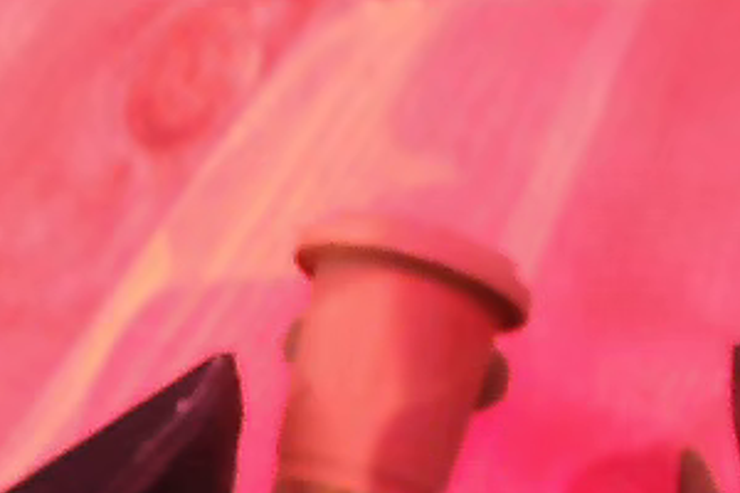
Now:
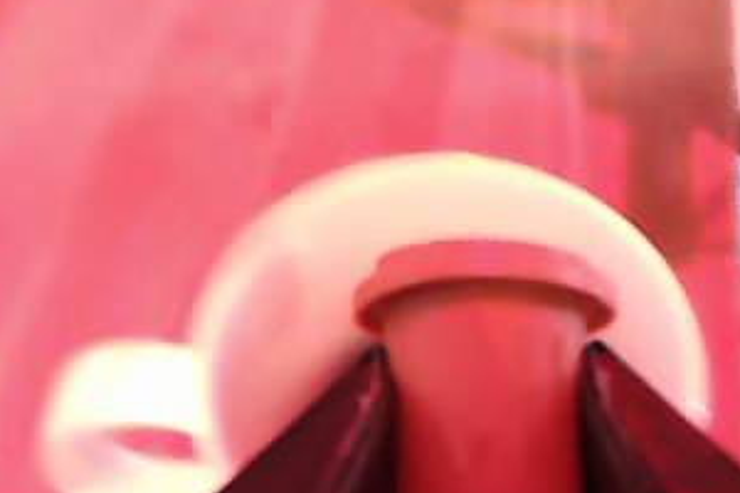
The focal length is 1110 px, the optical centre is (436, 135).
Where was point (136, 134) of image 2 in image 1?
out of view
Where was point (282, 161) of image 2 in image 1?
out of view
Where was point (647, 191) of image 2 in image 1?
out of view
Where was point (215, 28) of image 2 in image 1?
out of view
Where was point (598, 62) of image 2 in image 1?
out of view
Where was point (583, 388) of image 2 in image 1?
on the gripper
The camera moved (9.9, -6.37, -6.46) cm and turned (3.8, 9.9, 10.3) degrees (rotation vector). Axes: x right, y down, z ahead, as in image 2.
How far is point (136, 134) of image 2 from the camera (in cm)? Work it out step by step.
In image 1: out of view, so can't triangulate
Depth ≈ 31.4 cm
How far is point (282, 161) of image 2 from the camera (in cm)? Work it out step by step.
In image 1: out of view, so can't triangulate
Depth ≈ 30.9 cm
